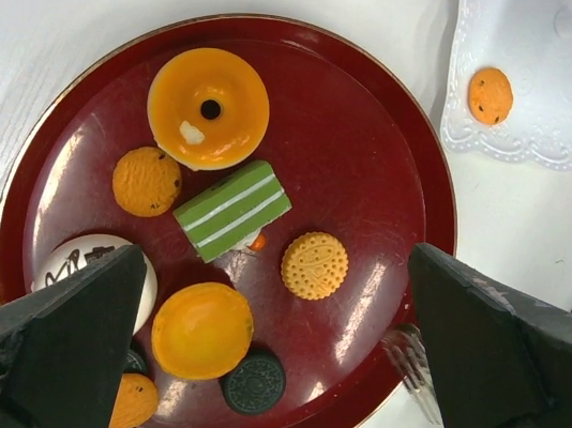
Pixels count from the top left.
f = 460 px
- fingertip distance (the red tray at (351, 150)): 19.5cm
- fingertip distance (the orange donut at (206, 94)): 14.3cm
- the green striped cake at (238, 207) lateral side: left
